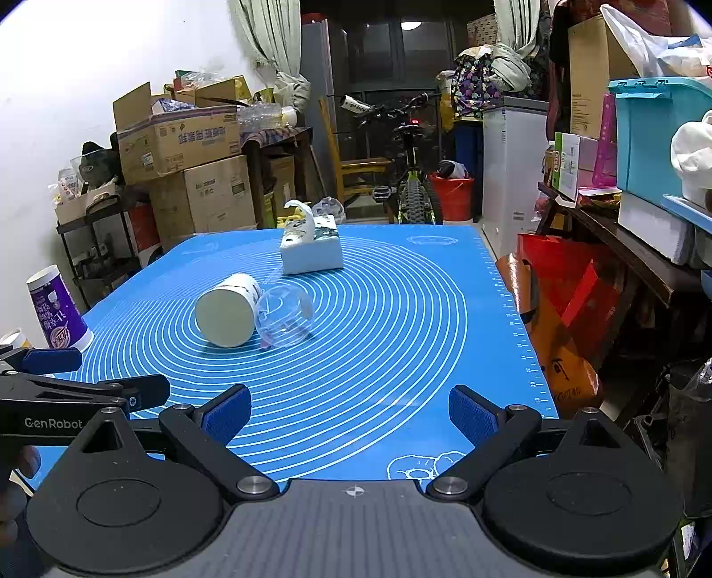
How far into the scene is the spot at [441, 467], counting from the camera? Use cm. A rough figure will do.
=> about 21 centimeters
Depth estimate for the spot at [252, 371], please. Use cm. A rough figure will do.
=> about 31 centimeters
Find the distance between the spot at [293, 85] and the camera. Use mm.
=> about 1658 millimeters
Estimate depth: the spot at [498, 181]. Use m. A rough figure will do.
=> about 1.47 meters
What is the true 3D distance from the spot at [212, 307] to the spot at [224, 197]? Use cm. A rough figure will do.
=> about 109 centimeters
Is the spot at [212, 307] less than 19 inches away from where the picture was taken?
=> yes
